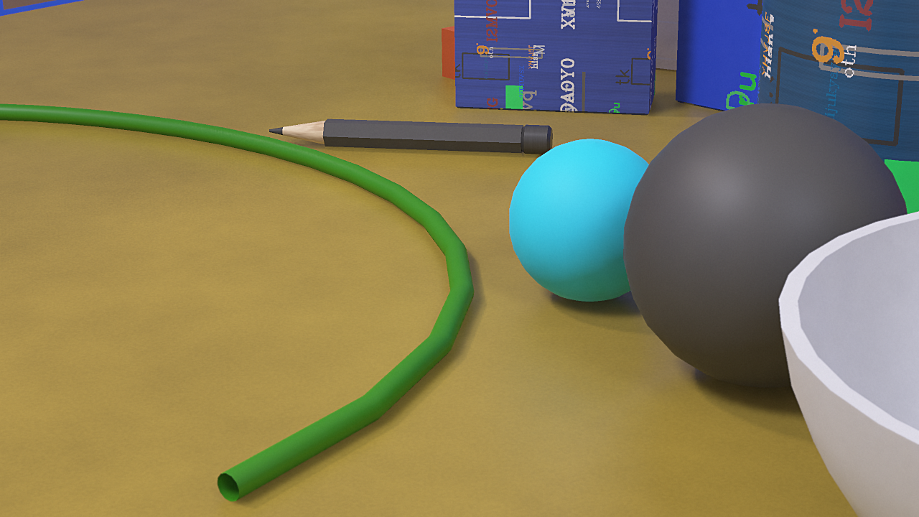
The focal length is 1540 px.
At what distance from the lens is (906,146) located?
1.255 ft

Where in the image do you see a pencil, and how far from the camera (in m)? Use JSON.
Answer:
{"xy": [424, 136], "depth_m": 0.503}

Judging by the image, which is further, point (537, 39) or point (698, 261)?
point (537, 39)

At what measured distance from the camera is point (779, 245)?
0.300 m

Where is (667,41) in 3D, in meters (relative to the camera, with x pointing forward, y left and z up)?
(0.603, -0.081, 0.085)

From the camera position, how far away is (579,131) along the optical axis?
52.7 centimetres

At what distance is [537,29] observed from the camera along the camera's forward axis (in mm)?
542

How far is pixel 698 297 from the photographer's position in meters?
0.309

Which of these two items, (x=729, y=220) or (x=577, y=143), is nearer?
(x=729, y=220)

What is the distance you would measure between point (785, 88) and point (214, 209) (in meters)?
0.168

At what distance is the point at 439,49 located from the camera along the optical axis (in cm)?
64.9

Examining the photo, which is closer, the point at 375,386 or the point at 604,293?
the point at 375,386

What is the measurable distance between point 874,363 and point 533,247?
106mm

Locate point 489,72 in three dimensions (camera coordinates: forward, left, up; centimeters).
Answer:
(55.1, -1.1, 6.7)

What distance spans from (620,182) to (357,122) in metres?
0.166

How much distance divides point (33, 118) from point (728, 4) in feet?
0.811

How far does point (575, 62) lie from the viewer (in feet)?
1.783

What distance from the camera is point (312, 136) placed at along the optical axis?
20.11 inches
